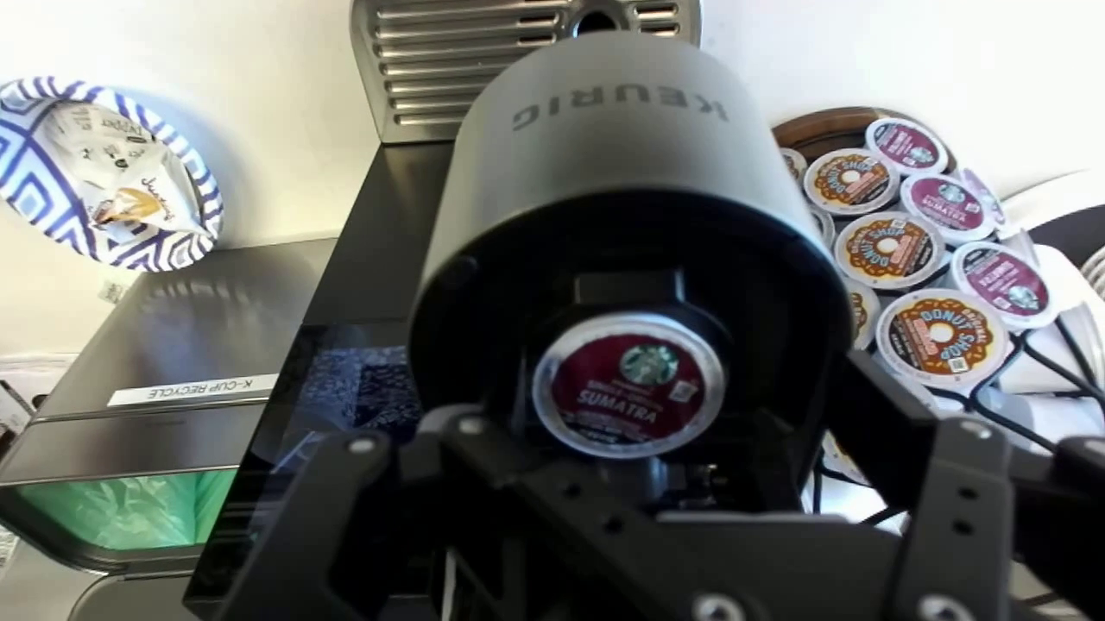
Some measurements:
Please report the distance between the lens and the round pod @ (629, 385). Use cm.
16.5 cm
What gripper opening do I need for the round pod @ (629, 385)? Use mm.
50 mm
